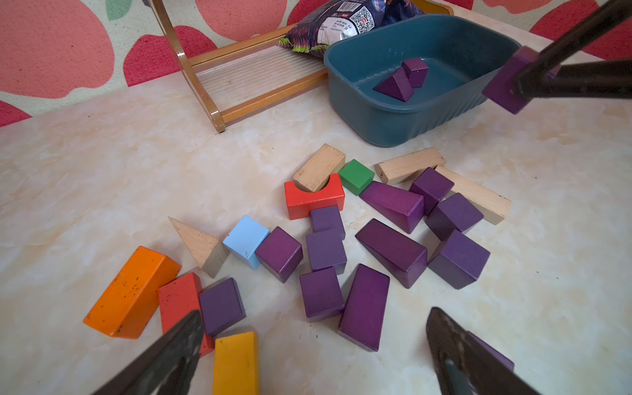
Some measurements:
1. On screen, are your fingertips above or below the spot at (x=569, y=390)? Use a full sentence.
The fingertips appear above the spot at (x=569, y=390) in the picture.
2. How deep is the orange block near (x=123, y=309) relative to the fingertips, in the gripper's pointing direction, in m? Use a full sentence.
The fingertips would draw level with the orange block near (x=123, y=309) after a forward move of 0.05 m.
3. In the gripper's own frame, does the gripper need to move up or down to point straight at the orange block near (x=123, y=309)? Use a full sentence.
In the gripper's own frame, pointing straight at the orange block near (x=123, y=309) requires the gripper to move down.
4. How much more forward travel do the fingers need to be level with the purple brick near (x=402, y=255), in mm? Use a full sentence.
Counting only the direction the gripper points, the purple brick near (x=402, y=255) is ahead of the jaw tips by 84 mm.
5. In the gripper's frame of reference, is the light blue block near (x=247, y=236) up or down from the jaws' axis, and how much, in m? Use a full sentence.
The up/down offset of the light blue block near (x=247, y=236) from the tool axis, in the gripper's own frame, is 0.03 m down.
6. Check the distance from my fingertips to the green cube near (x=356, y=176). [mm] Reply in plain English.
Straight-line range from the fingertips to the green cube near (x=356, y=176): 171 mm.
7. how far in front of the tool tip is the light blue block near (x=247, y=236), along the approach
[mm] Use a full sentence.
The light blue block near (x=247, y=236) lies ahead of the gripper tips, along the gripper axis, by 94 mm.
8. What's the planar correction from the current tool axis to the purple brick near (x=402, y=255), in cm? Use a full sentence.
In the gripper's own frame, pointing the fingers straight at the purple brick near (x=402, y=255) calls for a shift of 8 cm to the right and 4 cm down.
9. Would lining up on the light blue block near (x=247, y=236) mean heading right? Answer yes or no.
no
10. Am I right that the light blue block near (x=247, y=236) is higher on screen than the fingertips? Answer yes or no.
Yes.
